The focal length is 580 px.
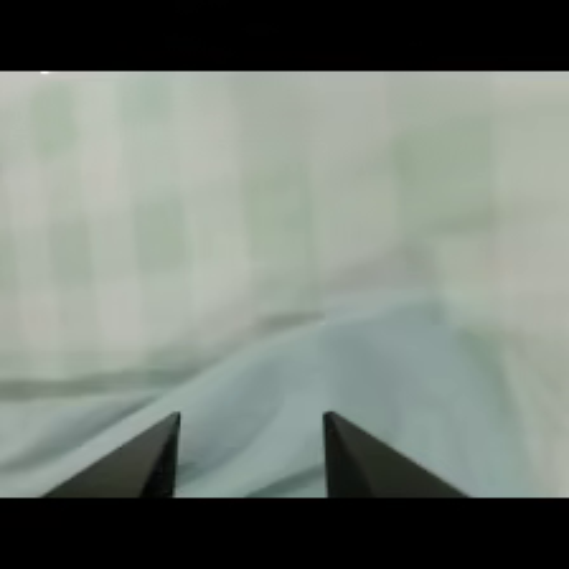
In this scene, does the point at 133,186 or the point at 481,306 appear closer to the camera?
the point at 481,306

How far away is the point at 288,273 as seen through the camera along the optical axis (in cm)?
28.4

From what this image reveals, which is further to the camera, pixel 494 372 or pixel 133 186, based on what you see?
pixel 133 186

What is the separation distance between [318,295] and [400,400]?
2.38 inches

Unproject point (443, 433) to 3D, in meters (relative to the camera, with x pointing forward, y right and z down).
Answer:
(0.248, 0.084, 0.050)

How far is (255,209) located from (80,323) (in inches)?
5.92

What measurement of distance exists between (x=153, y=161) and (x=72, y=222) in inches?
3.03

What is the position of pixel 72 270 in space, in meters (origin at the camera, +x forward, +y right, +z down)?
(0.371, -0.111, -0.029)

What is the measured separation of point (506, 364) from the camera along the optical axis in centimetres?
23.0

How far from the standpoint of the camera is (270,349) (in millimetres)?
293

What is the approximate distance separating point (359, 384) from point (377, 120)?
0.382ft

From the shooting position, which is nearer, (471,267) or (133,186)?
(471,267)

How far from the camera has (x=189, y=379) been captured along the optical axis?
12.85 inches

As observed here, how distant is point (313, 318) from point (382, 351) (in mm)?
37

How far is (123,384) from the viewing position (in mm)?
357

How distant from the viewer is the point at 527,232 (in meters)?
0.220

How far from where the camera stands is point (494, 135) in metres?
0.222

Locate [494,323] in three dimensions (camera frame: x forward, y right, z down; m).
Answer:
(0.231, 0.098, 0.003)

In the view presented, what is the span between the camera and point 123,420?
362 mm

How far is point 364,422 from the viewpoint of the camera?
0.879 feet

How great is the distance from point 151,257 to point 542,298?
203 mm
